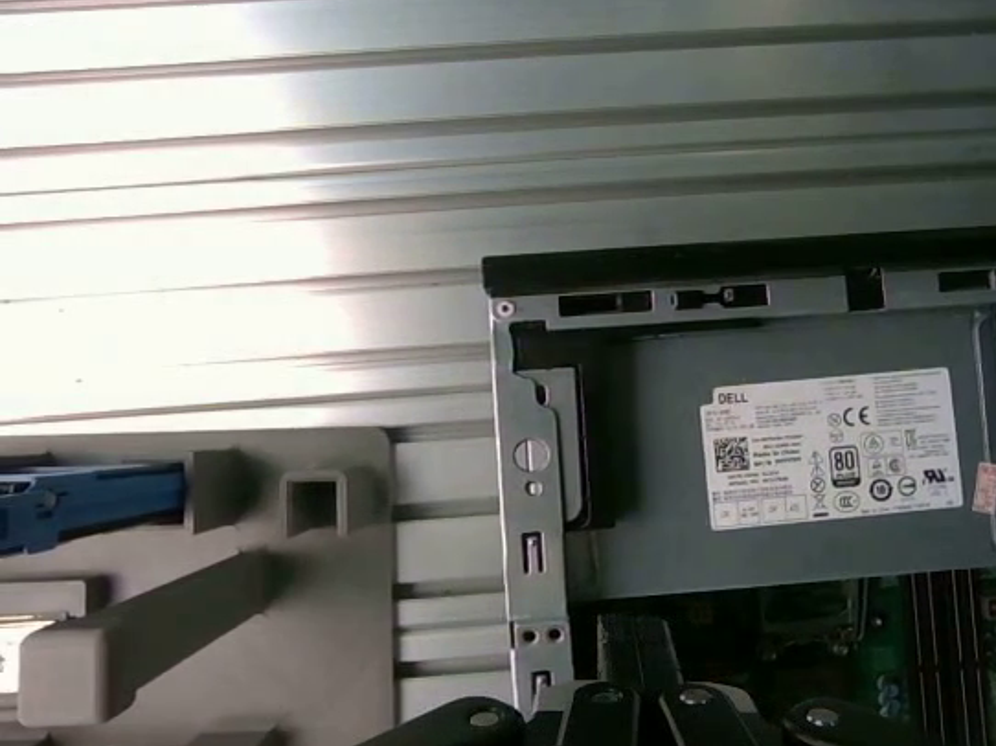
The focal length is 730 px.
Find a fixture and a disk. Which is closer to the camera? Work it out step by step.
Fixture: at (278, 605), depth ≈ 36.1 cm
Disk: at (92, 495), depth ≈ 26.5 cm
Depths: 26.5 < 36.1
Answer: disk
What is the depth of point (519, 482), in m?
0.201
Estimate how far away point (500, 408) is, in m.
0.202
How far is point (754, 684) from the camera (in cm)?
34.7
